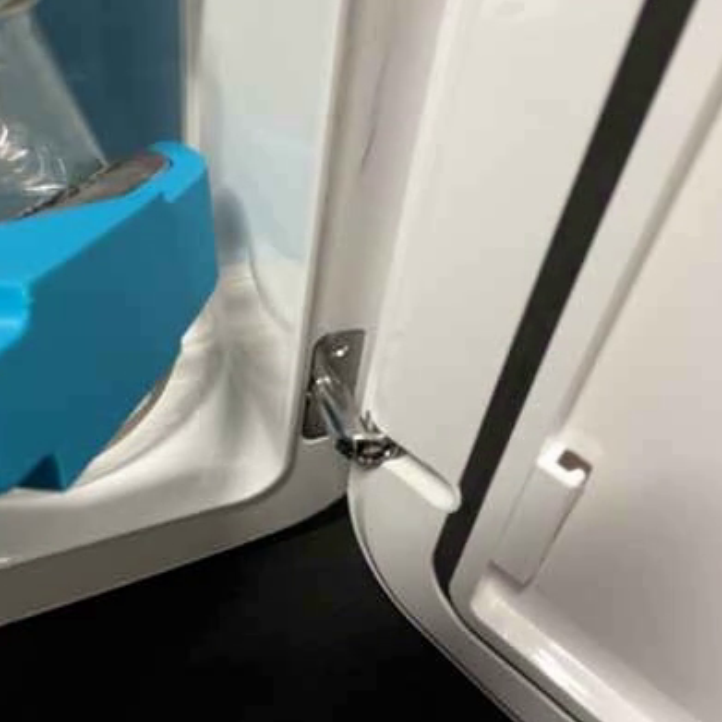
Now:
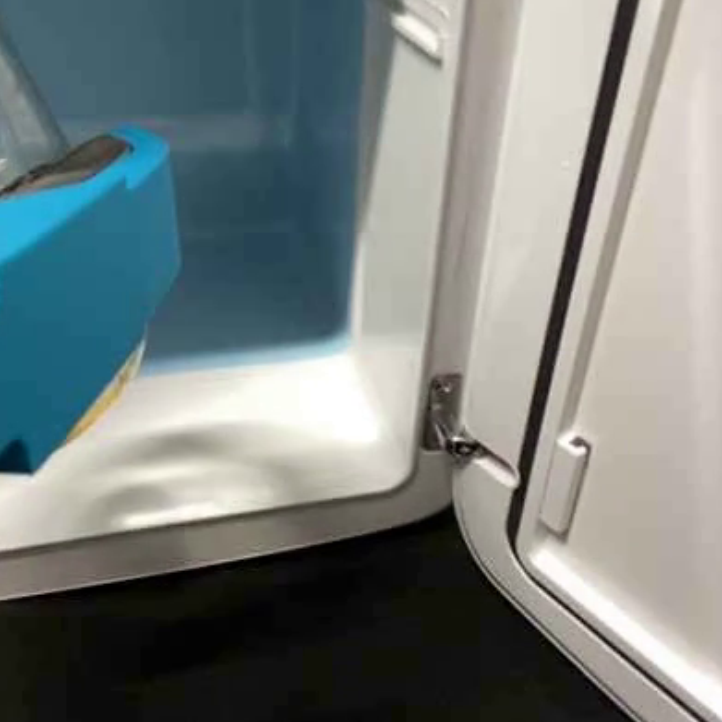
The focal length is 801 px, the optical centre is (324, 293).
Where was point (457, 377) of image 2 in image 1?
[357, 334]
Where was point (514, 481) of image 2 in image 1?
[452, 501]
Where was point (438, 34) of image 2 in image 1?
out of view
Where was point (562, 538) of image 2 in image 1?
[525, 586]
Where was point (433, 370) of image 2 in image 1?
[319, 326]
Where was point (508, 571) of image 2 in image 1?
[435, 614]
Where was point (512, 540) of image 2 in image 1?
[444, 578]
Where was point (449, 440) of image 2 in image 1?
[347, 437]
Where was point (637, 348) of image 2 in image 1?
[715, 325]
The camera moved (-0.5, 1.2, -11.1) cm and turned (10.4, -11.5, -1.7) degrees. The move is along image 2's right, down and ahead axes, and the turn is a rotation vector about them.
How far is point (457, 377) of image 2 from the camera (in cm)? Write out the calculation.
Match in image 1: (357, 334)
Lens distortion: small
With the camera's turn undone = (357, 334) rotated by (-10.4, 11.5, 1.7) degrees = (522, 490)
Shift in y = 490 - 377 = 113 px
Pixels from centre = 490 - 293 = 197 px
Depth = (focal length * move down - pixels from centre * move ahead) / shift = (801 * 1.2 - 197 * (-11.1)) / 113 = (961.2 - (-2186.7)) / 113 = 3147.9 / 113 = 27.9 cm
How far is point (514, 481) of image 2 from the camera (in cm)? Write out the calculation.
Match in image 1: (452, 501)
Lens distortion: small
With the camera's turn undone = (452, 501) rotated by (-10.4, 11.5, 1.7) degrees = (631, 690)
Shift in y = 690 - 481 = 209 px
Pixels from centre = 690 - 293 = 397 px
Depth = (focal length * move down - pixels from centre * move ahead) / shift = (801 * 1.2 - 397 * (-11.1)) / 209 = (961.2 - (-4406.7)) / 209 = 5367.9 / 209 = 25.7 cm
